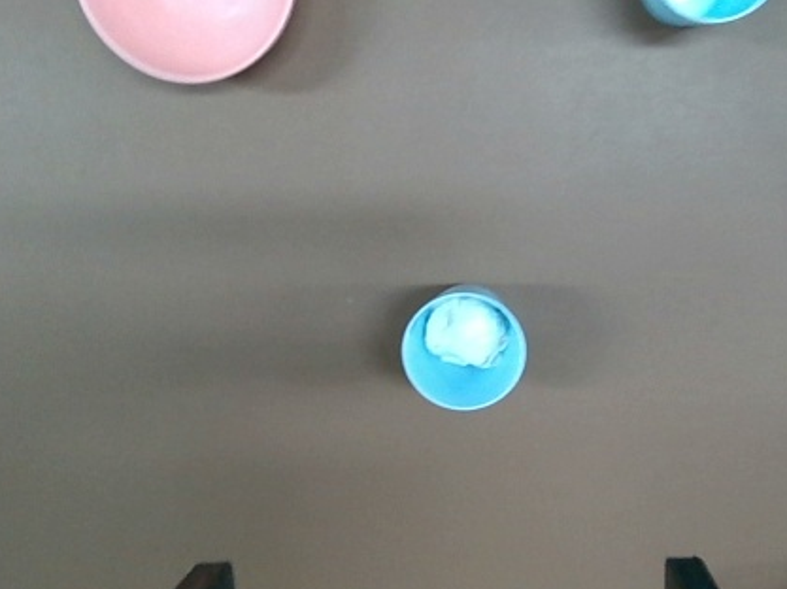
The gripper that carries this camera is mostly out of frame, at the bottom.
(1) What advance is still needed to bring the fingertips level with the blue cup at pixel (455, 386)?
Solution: 34.5 centimeters
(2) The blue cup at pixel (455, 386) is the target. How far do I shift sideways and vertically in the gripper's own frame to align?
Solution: 1.8 centimeters left, 3.8 centimeters down
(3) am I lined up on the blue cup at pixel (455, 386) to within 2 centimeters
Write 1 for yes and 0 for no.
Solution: 0
